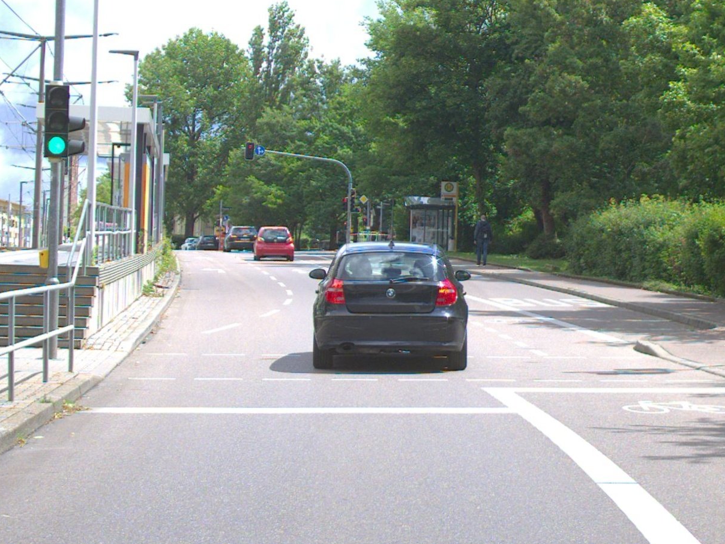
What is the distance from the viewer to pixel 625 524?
10.8m

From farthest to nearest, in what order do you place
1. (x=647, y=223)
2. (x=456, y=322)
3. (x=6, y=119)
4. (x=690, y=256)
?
(x=6, y=119), (x=647, y=223), (x=690, y=256), (x=456, y=322)

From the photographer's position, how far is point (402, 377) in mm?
21658

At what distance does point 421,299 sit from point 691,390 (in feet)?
10.2

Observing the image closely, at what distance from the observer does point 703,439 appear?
1542 centimetres

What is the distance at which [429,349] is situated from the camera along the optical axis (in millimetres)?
21550

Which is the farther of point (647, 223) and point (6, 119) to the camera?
point (6, 119)

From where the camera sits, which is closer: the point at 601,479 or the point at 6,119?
the point at 601,479

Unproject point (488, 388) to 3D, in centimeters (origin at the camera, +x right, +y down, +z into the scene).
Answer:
(125, 114, 2037)

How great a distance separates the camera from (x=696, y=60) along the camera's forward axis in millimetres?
39064

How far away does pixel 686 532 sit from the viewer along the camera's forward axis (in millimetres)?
10530

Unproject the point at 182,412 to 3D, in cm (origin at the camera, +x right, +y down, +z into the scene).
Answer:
(-151, 117, 1732)

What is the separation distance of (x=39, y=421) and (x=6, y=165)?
48.9 metres

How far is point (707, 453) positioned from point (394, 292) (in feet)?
24.9

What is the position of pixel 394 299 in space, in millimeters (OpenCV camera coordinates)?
(336, 282, 21562)

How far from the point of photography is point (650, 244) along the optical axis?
53.9 m

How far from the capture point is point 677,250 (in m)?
51.7

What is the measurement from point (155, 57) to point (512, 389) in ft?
72.3

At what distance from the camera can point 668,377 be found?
2217cm

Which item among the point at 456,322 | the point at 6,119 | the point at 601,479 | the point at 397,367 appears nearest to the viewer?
the point at 601,479

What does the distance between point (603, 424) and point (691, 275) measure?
35.7m

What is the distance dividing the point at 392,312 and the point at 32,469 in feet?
28.6

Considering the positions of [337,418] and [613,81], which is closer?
[337,418]
